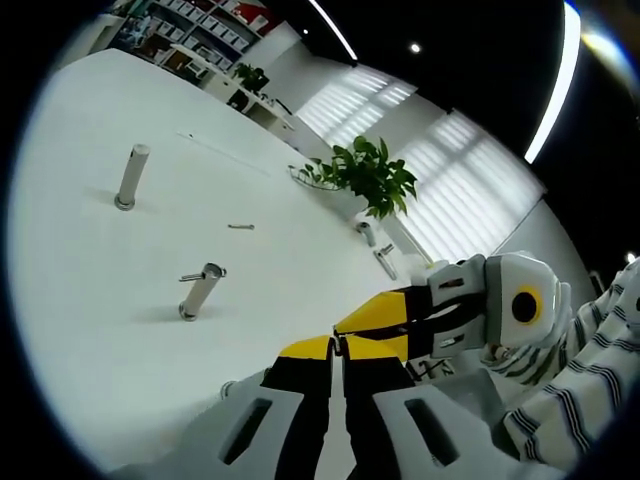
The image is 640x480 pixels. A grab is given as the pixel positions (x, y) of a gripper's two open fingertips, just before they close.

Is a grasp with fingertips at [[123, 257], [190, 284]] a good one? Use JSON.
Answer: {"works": false, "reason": "finger_hits_object"}

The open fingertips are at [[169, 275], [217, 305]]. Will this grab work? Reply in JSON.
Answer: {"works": true}

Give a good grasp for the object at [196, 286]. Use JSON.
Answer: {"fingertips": [[189, 260], [200, 329]]}

